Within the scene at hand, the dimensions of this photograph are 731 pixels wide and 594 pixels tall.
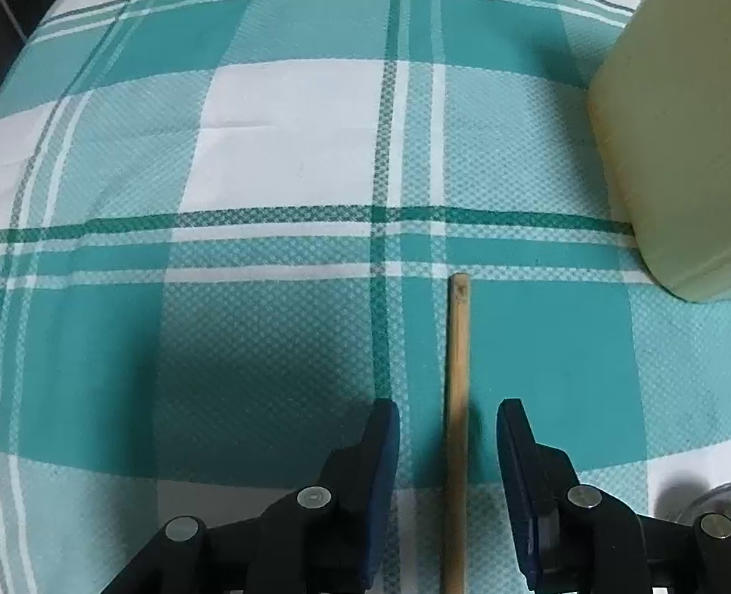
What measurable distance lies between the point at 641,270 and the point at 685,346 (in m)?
0.037

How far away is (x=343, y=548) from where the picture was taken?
74 millimetres

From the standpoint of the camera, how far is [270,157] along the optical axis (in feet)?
0.556

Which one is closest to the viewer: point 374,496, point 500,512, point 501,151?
point 374,496

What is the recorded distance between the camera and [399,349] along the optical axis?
14.7 cm

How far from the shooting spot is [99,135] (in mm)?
176

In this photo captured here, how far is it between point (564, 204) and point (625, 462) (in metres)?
0.105

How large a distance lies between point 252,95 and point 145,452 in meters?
0.150

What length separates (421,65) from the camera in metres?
0.185

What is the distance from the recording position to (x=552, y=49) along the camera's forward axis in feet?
0.629

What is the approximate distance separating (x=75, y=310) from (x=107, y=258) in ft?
0.081

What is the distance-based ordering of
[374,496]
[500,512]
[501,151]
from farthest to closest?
[501,151] > [500,512] > [374,496]

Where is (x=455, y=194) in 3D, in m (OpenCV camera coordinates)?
(0.034, -0.040, 0.164)

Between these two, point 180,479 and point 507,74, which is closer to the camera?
point 180,479

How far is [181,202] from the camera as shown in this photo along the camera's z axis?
0.538 feet

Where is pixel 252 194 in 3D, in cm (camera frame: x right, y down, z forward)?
(-4.5, -3.9, 16.4)

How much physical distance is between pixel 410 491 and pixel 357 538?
0.202 ft

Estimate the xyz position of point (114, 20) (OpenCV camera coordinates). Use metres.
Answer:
(-0.168, -0.170, 0.206)

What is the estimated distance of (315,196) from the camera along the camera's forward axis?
16.4cm

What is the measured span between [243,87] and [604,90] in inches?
6.45

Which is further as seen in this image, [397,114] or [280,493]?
[397,114]

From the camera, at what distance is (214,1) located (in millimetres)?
205
